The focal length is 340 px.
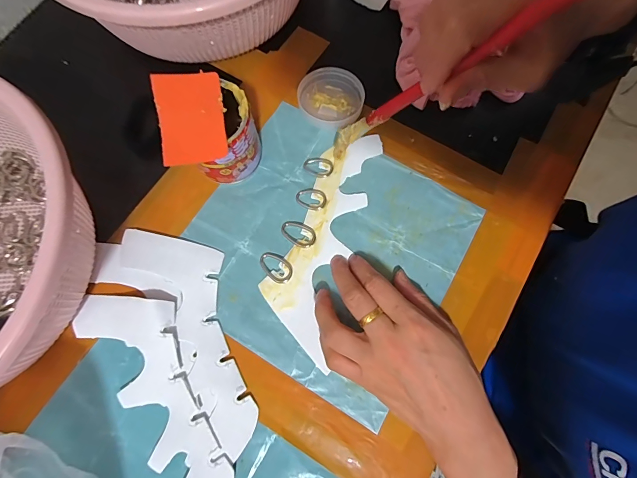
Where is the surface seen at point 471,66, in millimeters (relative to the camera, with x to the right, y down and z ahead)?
(93, -105, 209)

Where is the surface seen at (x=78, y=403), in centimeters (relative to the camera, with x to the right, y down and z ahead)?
(-19.9, 13.6, 28.4)

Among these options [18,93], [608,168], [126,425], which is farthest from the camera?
[608,168]

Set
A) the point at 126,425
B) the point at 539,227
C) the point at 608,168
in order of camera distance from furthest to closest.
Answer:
the point at 608,168, the point at 539,227, the point at 126,425

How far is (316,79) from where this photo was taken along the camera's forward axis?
0.355m

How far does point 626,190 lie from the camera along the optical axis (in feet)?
3.467

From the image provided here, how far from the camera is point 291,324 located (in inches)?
11.59

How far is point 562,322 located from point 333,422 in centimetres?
20.0

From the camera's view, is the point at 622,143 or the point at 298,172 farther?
the point at 622,143

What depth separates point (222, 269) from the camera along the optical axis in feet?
1.023

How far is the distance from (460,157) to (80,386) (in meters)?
0.402

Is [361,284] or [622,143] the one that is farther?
[622,143]

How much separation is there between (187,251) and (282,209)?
0.313 ft

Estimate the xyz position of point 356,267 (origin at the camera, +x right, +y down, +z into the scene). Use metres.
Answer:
(0.032, 0.024, 0.292)

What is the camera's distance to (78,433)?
0.276 m

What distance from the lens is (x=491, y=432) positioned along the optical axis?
0.786 ft

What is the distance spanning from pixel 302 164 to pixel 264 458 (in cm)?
25.8

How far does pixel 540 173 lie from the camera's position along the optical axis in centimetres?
33.9

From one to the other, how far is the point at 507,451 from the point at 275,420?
170 mm

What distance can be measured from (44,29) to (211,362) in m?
0.416

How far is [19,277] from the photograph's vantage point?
0.306 metres

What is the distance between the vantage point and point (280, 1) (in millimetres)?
317

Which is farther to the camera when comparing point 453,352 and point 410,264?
point 410,264
